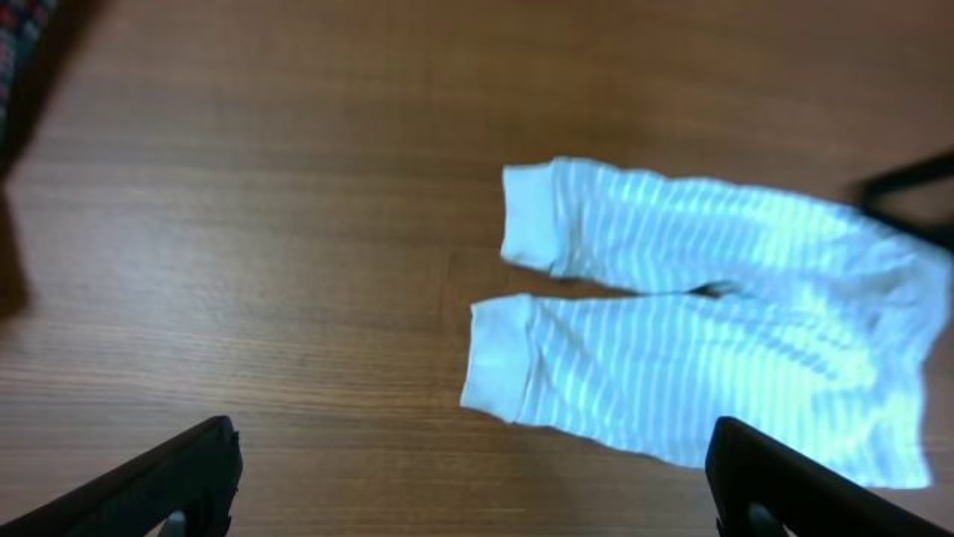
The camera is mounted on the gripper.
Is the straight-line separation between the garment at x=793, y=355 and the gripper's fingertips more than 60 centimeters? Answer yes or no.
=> No
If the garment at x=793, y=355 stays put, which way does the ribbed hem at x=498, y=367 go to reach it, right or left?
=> Right
